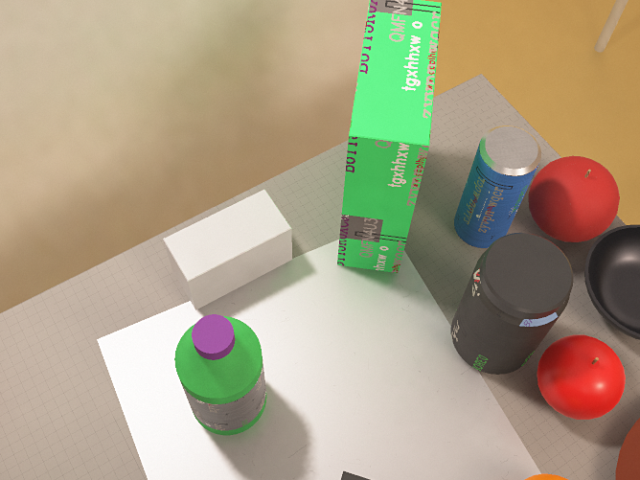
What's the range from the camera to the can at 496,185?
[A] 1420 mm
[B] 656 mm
[B] 656 mm
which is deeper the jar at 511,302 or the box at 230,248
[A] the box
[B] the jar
[A] the box
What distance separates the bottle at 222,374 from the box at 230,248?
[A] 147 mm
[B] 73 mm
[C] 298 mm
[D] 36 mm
[A] 147 mm
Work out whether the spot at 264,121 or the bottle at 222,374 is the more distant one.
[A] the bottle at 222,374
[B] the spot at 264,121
[B] the spot at 264,121
